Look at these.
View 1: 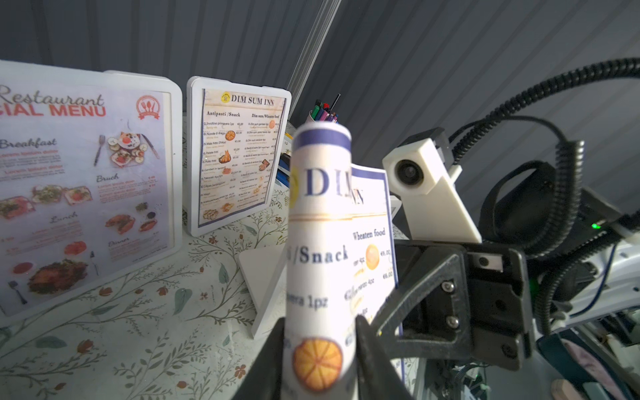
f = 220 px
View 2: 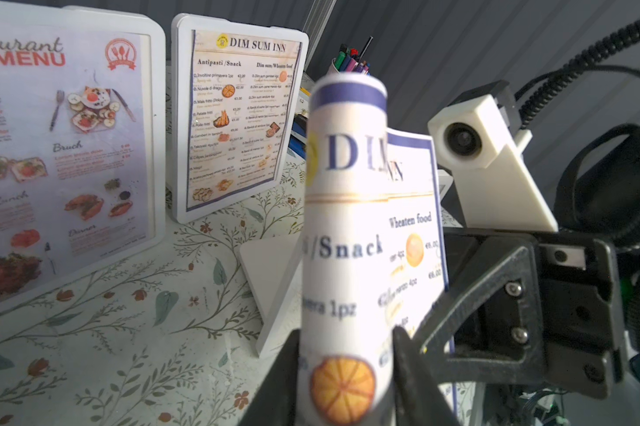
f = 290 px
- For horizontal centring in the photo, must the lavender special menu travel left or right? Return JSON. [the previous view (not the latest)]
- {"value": "right"}
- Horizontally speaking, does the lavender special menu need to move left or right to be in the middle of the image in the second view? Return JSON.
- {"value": "right"}
